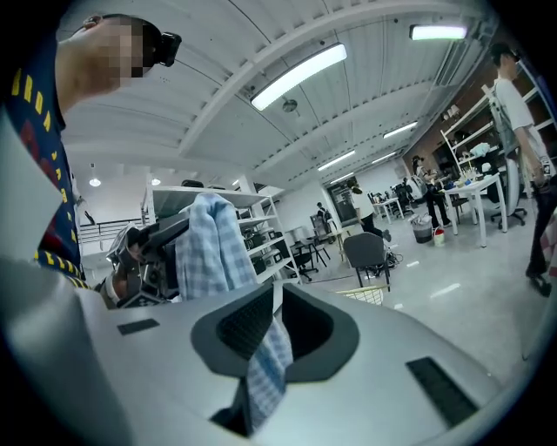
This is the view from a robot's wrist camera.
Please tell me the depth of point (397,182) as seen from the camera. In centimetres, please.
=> 424.0
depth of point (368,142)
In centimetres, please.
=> 361.0
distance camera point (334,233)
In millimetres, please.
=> 2444
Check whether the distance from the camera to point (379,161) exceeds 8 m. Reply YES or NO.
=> NO
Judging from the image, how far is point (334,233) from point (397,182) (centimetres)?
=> 457.9
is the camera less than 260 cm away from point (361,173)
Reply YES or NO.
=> NO
